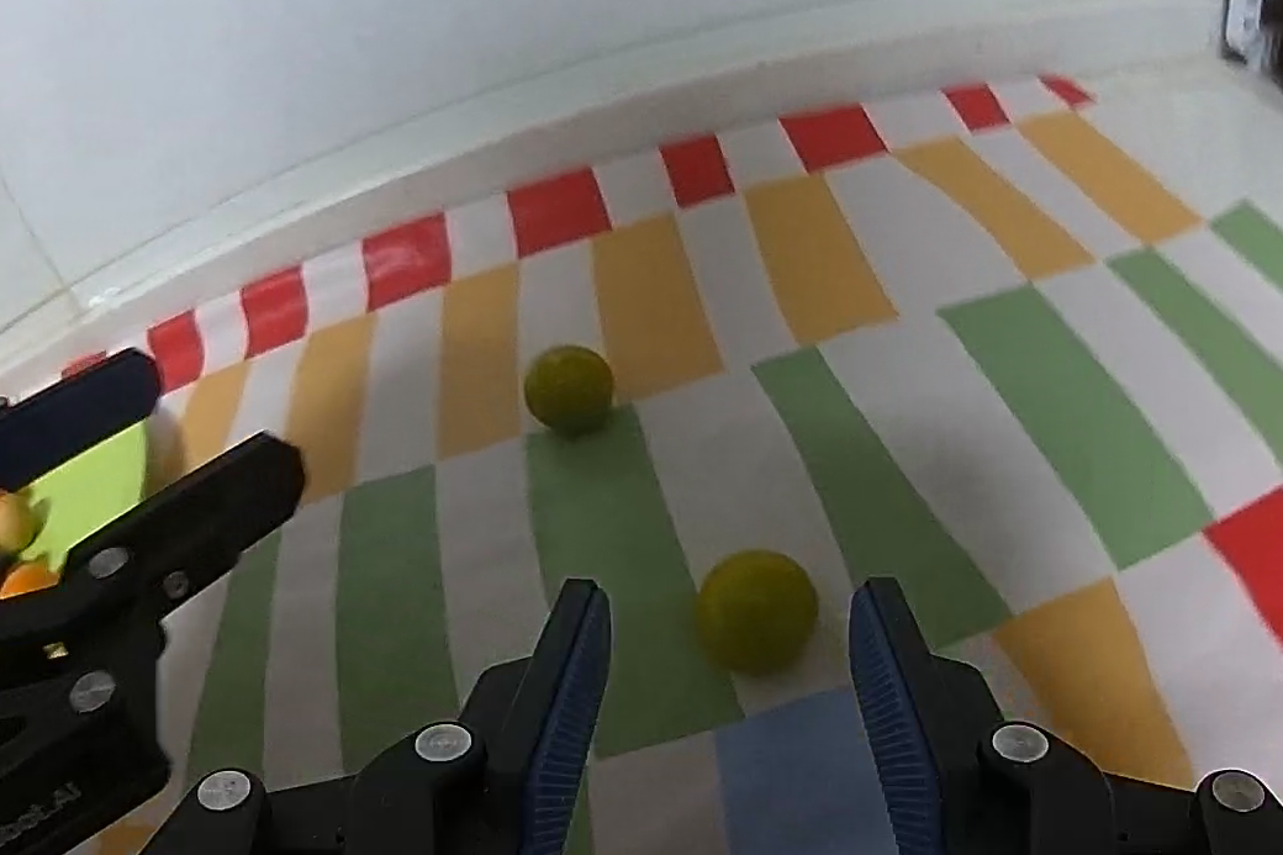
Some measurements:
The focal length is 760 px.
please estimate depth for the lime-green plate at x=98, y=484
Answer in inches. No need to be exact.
10 inches.
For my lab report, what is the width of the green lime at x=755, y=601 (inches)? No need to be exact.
1 inch.
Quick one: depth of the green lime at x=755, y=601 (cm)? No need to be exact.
17 centimeters.
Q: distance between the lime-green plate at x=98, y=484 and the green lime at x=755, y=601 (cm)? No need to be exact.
29 centimeters.
